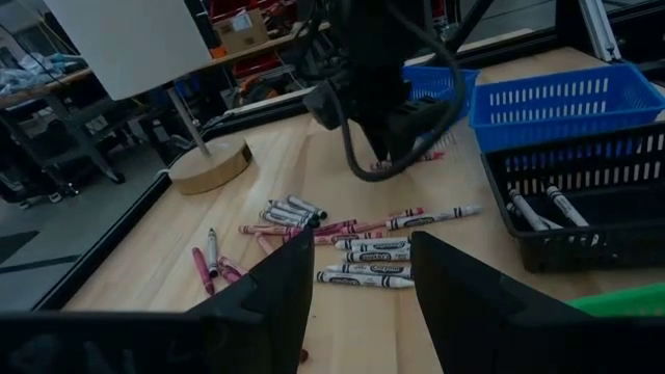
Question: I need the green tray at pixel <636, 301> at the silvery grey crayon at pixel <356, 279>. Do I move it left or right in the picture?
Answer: left

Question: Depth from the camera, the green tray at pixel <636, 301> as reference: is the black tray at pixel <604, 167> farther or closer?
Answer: farther

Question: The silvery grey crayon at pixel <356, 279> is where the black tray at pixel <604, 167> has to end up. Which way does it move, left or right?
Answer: left

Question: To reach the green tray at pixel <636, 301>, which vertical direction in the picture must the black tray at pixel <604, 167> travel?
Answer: down

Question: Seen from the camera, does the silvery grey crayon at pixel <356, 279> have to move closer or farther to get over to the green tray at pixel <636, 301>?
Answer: closer

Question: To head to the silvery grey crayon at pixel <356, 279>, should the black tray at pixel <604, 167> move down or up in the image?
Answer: down

